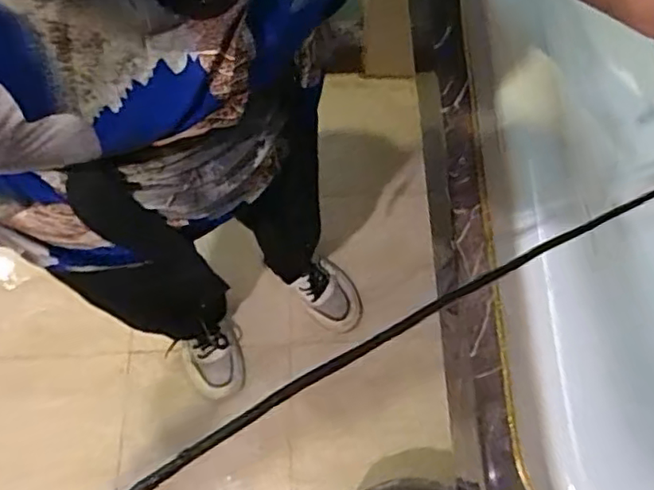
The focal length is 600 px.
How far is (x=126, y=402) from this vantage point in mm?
1167

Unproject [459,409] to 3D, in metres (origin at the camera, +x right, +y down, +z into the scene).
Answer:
(0.136, 0.162, 0.624)

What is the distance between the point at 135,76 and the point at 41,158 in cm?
5.9

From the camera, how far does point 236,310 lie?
3.777ft

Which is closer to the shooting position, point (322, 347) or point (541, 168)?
point (541, 168)

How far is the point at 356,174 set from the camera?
1.238 metres

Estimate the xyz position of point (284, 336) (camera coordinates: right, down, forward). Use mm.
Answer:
(-76, 165, 1173)

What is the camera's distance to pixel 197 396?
115.5cm

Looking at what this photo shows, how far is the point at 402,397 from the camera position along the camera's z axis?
1.102 m

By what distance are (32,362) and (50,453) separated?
0.165 meters

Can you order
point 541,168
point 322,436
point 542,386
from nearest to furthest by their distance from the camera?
point 542,386 → point 541,168 → point 322,436

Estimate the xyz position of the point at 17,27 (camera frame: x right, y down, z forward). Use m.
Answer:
(-0.122, -0.088, 0.237)

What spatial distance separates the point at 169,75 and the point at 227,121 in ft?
0.168

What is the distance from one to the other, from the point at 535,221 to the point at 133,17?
310mm

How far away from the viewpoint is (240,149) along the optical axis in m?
0.410

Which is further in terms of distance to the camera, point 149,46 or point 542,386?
point 542,386

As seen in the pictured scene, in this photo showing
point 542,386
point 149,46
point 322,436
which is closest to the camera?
point 149,46

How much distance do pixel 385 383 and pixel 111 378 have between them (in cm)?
50.5

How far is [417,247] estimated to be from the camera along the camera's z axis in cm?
116.5

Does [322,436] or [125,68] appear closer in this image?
[125,68]

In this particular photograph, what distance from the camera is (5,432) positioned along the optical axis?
1.150 metres

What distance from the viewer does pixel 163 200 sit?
1.300 feet

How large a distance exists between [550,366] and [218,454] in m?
0.846
